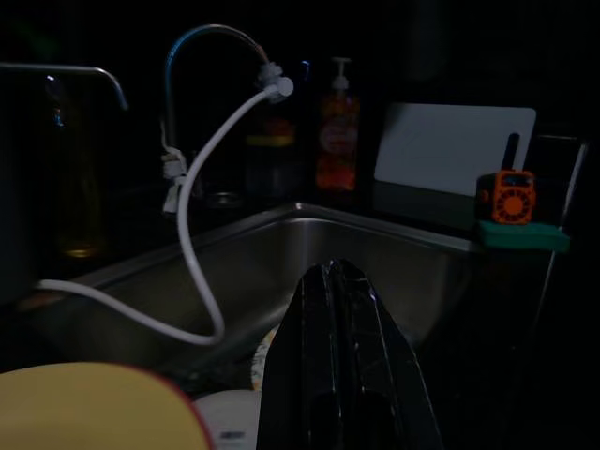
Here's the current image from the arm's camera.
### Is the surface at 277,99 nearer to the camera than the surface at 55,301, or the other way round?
surface at 55,301

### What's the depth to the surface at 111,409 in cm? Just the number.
24.3

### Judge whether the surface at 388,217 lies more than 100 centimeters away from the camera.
Nope.

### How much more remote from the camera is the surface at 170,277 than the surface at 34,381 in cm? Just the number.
30.7

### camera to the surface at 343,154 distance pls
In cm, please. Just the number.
81.1

